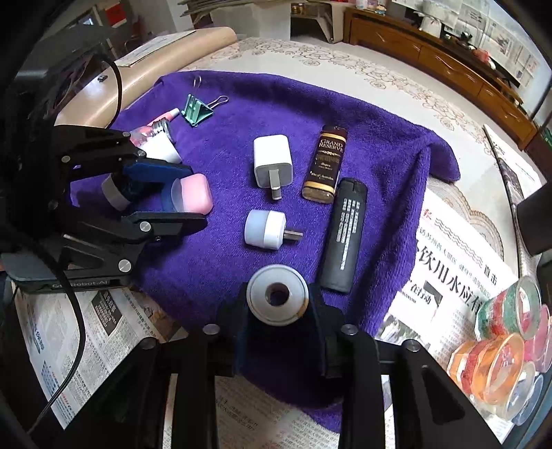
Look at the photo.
From the viewpoint of this photo, the black lighter is five inches away.
The Euclidean distance from the purple towel at pixel (390,153) to the black lighter at pixel (338,264) measures four inches.
